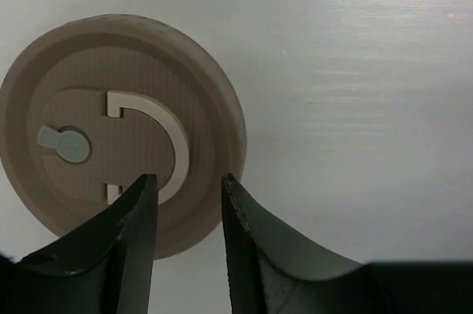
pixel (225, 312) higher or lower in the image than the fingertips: lower
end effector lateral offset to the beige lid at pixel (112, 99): left 1.3 inches
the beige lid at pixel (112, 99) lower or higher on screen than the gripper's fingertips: higher
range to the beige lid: 6.6 inches
